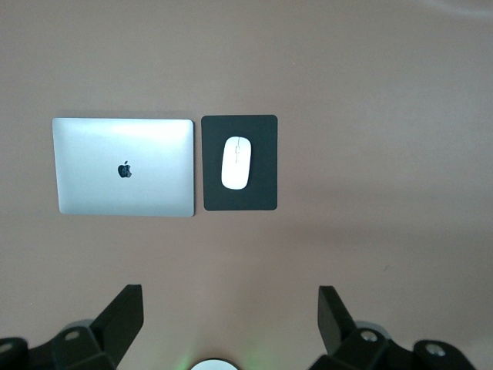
The photo places the white mouse located at [236, 162] at a depth of 63.9 centimeters.
The black mat located at [262, 165] has a width of 16.2 centimeters.
In reality, the white mouse located at [236, 162] is 5.9 centimeters wide.
The Euclidean distance from the shut silver laptop located at [124, 165] to the black mat located at [262, 165] measures 30.1 centimeters.
The photo places the shut silver laptop located at [124, 165] at a depth of 64.8 centimeters.
